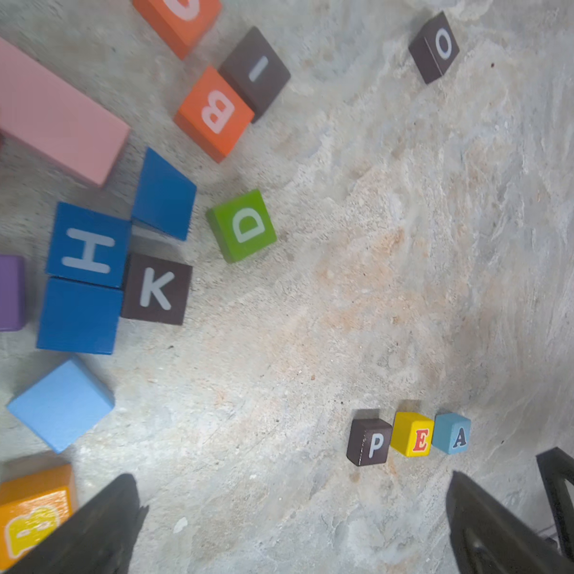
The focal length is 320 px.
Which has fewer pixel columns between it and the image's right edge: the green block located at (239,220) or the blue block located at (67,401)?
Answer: the green block
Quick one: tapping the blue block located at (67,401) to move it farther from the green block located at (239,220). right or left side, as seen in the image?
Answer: right
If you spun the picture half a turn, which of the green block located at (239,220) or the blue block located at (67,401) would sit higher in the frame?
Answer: the blue block
